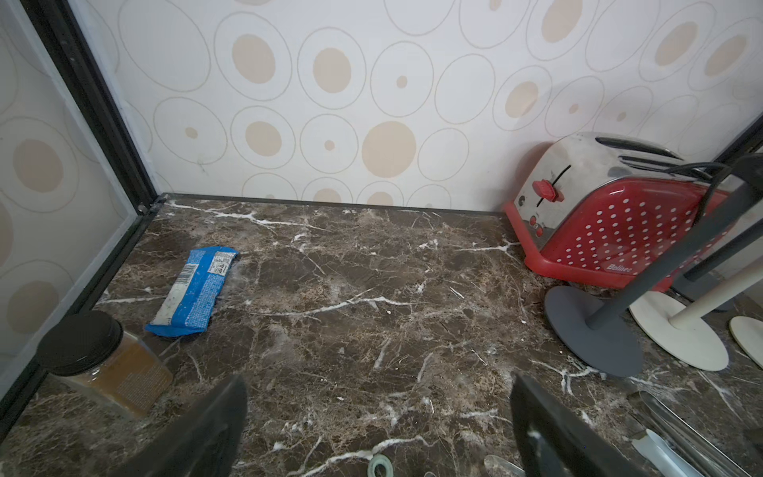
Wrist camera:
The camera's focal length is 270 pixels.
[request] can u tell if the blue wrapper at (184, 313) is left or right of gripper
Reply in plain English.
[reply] left
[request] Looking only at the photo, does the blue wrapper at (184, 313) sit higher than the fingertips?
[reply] Yes.
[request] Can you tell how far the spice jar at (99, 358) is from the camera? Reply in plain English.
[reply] 19.6 cm from the camera.
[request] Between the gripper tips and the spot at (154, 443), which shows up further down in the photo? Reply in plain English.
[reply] The spot at (154, 443) is further down in the photo.
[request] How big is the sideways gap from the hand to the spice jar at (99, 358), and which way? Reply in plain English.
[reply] 20.6 cm left, roughly.
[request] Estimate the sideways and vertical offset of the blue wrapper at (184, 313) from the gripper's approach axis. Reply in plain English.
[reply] The gripper should go 22.8 cm left and 12.8 cm down.
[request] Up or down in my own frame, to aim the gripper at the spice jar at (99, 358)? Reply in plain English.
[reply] For pointing at the spice jar at (99, 358), the required vertical shift in gripper coordinates is down.
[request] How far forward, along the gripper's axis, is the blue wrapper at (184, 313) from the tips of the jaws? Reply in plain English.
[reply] The blue wrapper at (184, 313) is 18.0 cm ahead.
